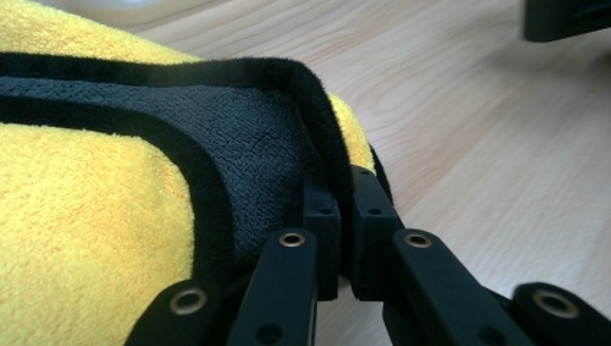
Which is farther out, the spot at (156, 146) or the spot at (401, 201)?
Answer: The spot at (401, 201)
Estimate the distance from the camera to the spot at (507, 101). Use centimeters.
Answer: 17.5cm
What distance is the spot at (248, 157) from the camera at in centimeters?
Answer: 9.6cm
For the spot at (580, 118) and the spot at (409, 196), whose distance to the camera is larger?
Answer: The spot at (580, 118)
